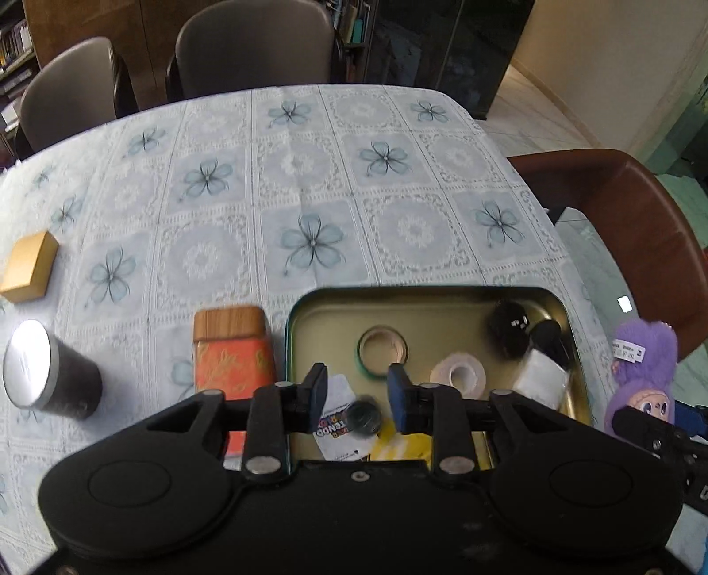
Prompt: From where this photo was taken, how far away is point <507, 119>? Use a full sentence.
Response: From where the picture was taken, point <507, 119> is about 1.987 m away.

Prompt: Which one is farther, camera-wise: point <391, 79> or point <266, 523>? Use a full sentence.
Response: When point <391, 79> and point <266, 523> are compared by camera distance, the farther is point <391, 79>.

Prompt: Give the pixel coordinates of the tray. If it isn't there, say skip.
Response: <424, 293>

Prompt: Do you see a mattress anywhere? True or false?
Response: false

